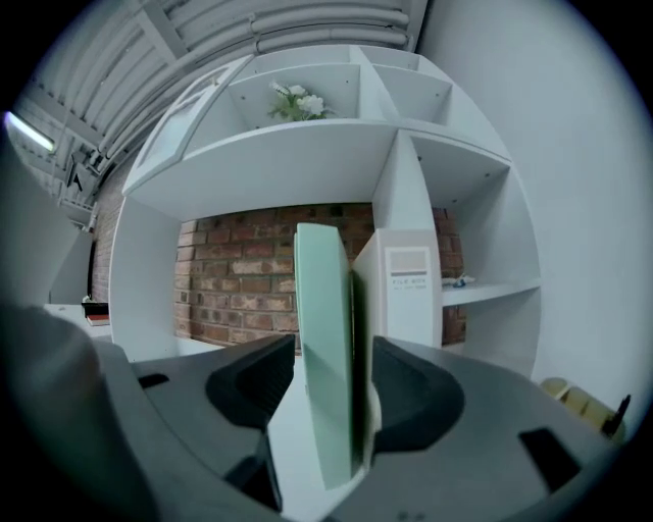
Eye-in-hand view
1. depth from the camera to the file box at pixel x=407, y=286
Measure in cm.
12.3 centimetres
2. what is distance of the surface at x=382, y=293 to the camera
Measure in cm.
12.5 centimetres
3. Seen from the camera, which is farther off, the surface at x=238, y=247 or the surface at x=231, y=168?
the surface at x=238, y=247
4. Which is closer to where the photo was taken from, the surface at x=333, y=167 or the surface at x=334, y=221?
the surface at x=333, y=167
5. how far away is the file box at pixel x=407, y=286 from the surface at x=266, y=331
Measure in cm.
46.1 centimetres
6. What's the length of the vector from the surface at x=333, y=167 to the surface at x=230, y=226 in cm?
43.5 centimetres
